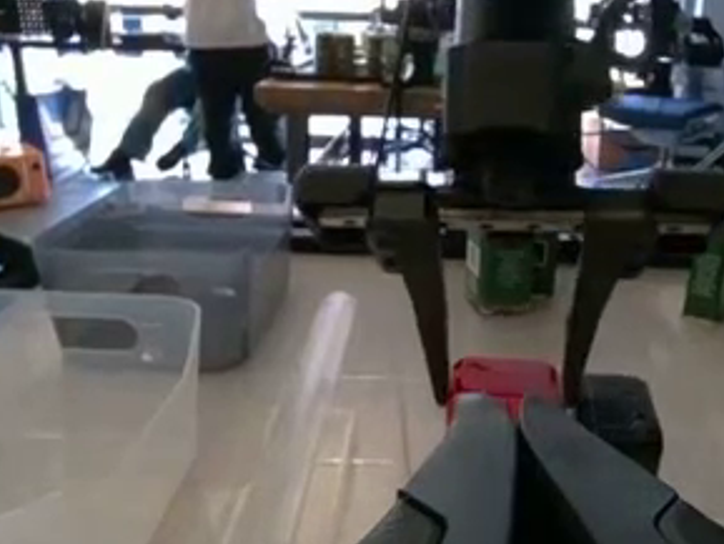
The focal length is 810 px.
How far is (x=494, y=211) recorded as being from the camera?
1.080 ft

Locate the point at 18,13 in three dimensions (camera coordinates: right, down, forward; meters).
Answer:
(-1.264, -0.955, 3.153)

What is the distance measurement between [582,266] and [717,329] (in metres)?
0.331

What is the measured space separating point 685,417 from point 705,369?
7.1cm

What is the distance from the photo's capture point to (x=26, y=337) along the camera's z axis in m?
0.501

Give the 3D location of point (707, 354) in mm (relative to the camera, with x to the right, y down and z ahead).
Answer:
(242, 58, 546)

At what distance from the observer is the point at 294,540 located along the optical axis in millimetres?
335

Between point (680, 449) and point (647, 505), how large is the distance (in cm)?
40.4

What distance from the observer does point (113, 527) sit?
32.9cm

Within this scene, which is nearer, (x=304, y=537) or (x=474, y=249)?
(x=304, y=537)

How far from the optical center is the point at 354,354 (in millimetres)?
488

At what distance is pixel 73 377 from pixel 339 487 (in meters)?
0.191

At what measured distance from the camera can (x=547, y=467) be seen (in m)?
0.080

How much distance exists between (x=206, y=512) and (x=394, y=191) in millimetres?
159

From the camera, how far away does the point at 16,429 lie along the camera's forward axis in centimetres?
42.7

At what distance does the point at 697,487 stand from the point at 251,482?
0.226 metres

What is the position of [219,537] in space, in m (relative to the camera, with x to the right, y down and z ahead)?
(-0.058, 0.110, 0.336)

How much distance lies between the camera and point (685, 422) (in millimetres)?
462

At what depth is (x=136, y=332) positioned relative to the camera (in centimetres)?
48.5
